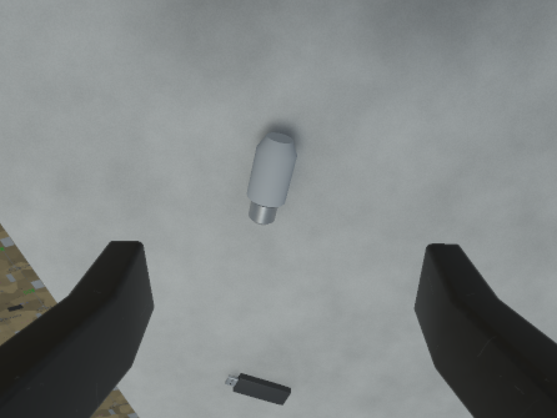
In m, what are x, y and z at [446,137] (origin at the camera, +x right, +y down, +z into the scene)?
(0.086, -0.036, 0.235)

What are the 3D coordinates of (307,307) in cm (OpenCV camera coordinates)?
(1.9, 6.2, 28.8)

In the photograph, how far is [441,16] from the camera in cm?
20.8

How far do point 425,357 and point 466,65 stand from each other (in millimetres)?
193

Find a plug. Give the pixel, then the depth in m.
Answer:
(270, 176), 0.223 m

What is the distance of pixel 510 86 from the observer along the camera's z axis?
0.729 feet

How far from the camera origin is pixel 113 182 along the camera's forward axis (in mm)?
248

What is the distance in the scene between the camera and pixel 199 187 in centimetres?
24.9

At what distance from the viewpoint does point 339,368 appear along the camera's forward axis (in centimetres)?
31.4

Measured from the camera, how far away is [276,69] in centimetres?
21.9

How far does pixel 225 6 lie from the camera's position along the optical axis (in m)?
0.207

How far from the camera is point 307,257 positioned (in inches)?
10.65
